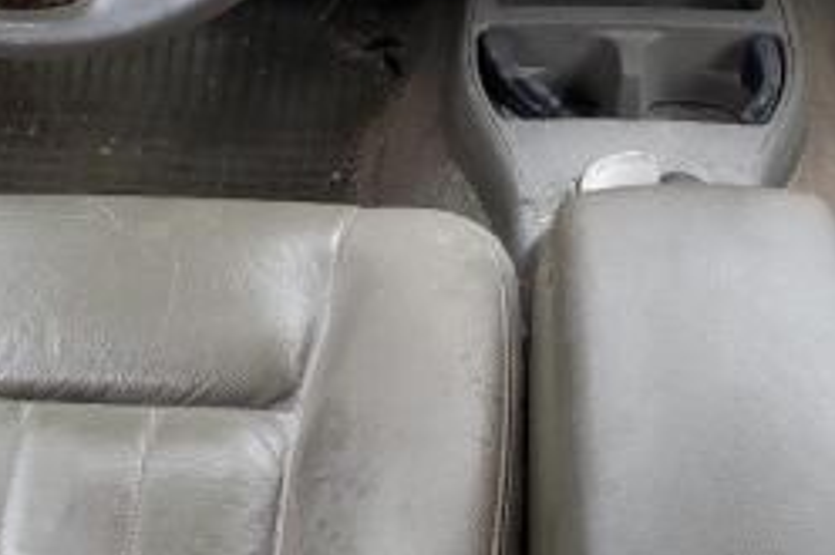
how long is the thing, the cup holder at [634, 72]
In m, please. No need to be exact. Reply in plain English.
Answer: around 0.2 metres
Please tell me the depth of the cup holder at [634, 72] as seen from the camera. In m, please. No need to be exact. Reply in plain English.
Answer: The cup holder at [634, 72] sits about 1.7 metres away.
